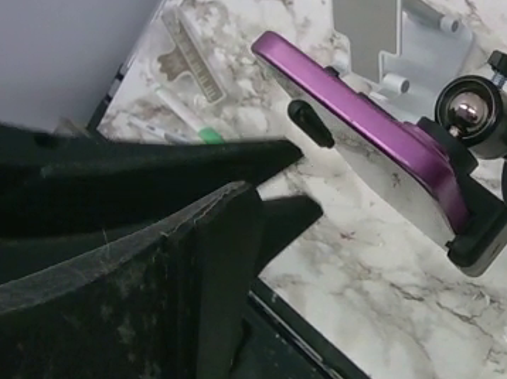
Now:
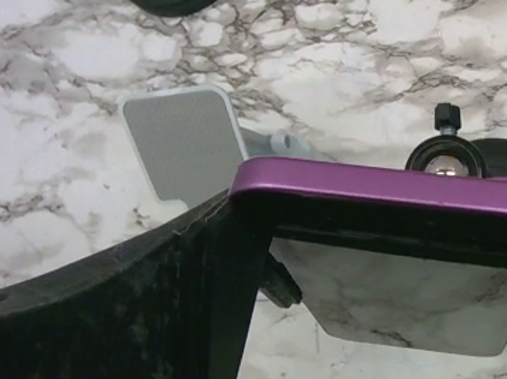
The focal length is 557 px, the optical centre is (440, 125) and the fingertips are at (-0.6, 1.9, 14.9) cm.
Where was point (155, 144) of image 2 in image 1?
out of view
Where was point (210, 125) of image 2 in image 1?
out of view
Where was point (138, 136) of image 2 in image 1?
out of view
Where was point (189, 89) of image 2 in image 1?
out of view
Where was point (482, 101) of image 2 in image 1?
out of view
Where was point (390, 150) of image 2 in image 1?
out of view
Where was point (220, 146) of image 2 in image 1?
[384, 7]
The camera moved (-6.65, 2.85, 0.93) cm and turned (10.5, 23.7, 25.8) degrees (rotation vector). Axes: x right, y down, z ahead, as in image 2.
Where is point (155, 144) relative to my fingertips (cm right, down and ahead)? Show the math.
Same point in image 1: out of view, so can't triangulate
Estimated depth ~ 30.3 cm
Right of the camera ~ -15.7 cm
Down from the camera ~ 1.1 cm
From the fingertips = (right, down, depth) - fingertips = (-15.7, 1.1, 30.3) - (-0.6, 1.9, 14.9) = (-15.1, -0.8, 15.4) cm
Would the fingertips close on that exact spot? no
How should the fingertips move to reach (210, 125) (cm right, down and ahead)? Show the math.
Same point in image 1: out of view, so can't triangulate
Estimated depth ~ 29.5 cm
Right of the camera = (x - centre x) * depth / focal length = (210 - 440) * 29.5 / 557 = -12.2 cm
Down from the camera = (y - centre y) * depth / focal length = (125 - 125) * 29.5 / 557 = 0.0 cm
From the fingertips = (right, down, depth) - fingertips = (-12.2, 0.0, 29.5) - (-0.6, 1.9, 14.9) = (-11.6, -1.9, 14.6) cm
Would the fingertips close on that exact spot? no
